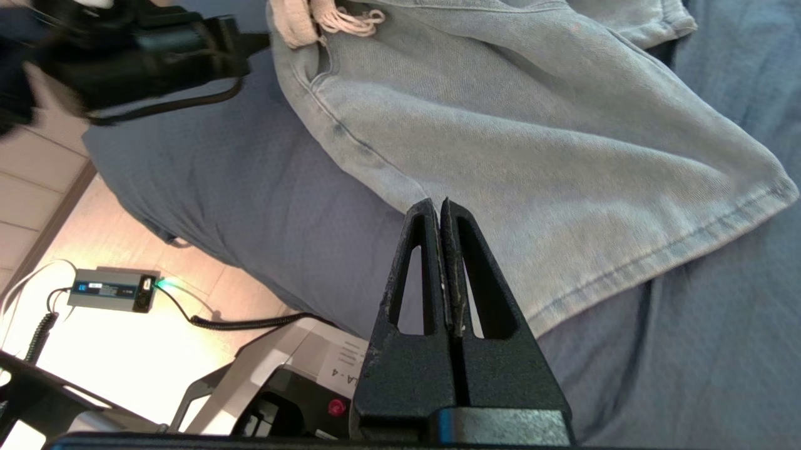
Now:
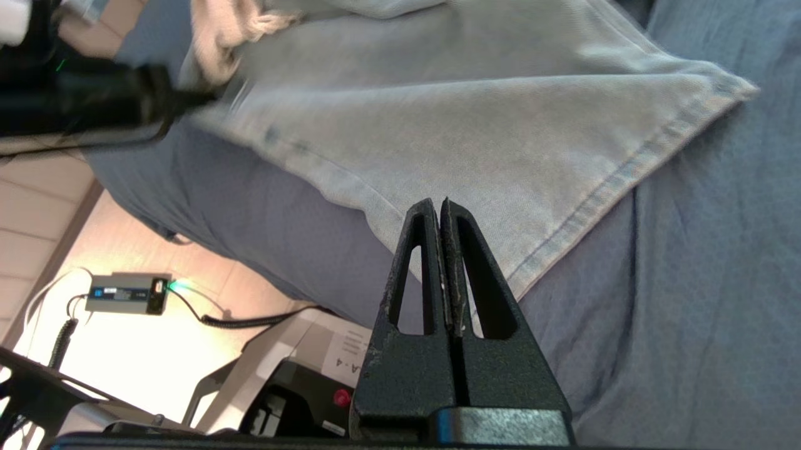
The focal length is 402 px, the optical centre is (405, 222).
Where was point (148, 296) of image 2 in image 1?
[136, 293]
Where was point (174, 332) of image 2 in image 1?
[161, 331]
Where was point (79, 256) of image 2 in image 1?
[62, 248]
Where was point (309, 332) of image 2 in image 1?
[306, 341]
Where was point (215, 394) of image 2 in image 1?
[207, 398]
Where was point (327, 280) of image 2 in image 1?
[343, 302]
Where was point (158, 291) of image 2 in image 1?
[145, 289]
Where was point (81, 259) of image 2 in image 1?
[64, 251]
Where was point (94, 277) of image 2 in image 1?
[78, 271]
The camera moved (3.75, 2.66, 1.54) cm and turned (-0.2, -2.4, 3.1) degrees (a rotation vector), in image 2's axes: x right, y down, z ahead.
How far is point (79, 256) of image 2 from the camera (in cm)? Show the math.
Same point in image 1: (62, 248)
Lens distortion: too large to triangulate
Depth by eye ≈ 144.8 cm
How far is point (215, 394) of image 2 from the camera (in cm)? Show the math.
Same point in image 1: (207, 398)
Lens distortion: small
With the camera's turn undone = (207, 398) rotated by (0.2, 2.4, -3.1) degrees = (237, 403)
Disparity in x = 237 - 215 = 22 px
Pixels from centre = 237 - 405 = -168 px
Depth = (focal length * move right - pixels from centre * move ahead) / disparity = (402 * 3.75 - (-168) * 1.54) / 22 = (1507.5 - (-258.72)) / 22 = 1766.22 / 22 = 80.3 cm
